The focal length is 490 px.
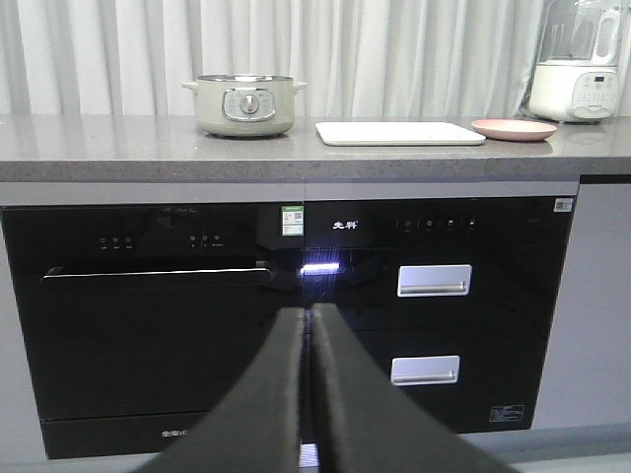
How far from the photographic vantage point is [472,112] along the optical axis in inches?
63.77

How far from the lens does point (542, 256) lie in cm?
109.6

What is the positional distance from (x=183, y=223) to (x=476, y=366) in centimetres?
76.7

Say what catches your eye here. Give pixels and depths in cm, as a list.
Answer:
- white blender (574,69): 137.4 cm

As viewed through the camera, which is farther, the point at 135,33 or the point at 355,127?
the point at 135,33

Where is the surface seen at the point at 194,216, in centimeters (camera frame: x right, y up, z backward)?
(-22.1, -0.1, -98.4)

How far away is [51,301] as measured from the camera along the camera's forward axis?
3.306 feet

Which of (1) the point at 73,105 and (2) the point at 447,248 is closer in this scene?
(2) the point at 447,248

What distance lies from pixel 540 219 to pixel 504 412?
51.5cm

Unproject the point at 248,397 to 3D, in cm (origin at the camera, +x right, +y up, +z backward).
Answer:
(-0.9, -2.9, -7.8)

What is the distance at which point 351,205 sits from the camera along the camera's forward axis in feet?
3.32

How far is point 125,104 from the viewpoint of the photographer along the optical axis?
1.50m

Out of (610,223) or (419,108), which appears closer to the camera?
(610,223)

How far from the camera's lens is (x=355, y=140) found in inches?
42.77

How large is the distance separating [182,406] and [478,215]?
78.9 centimetres

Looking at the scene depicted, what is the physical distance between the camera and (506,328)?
45.26 inches

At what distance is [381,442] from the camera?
0.06 m

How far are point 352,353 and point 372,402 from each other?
1.7 cm
